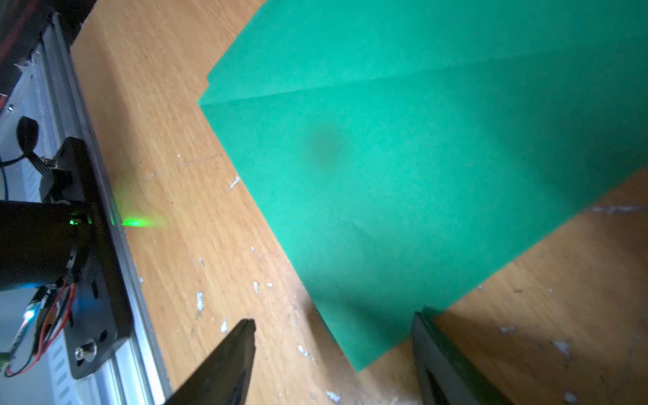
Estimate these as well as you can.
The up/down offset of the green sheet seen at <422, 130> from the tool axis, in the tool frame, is 68mm up.
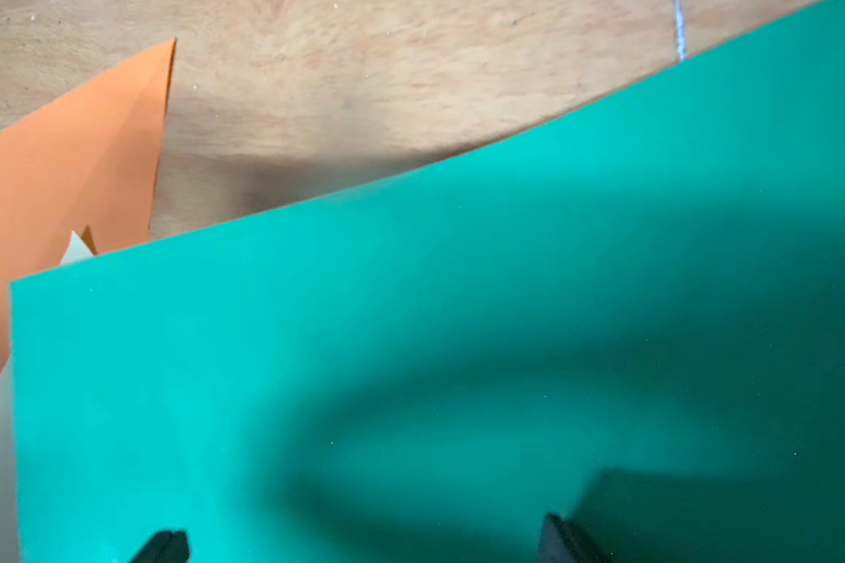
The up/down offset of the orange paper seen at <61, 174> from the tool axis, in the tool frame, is 10mm up.
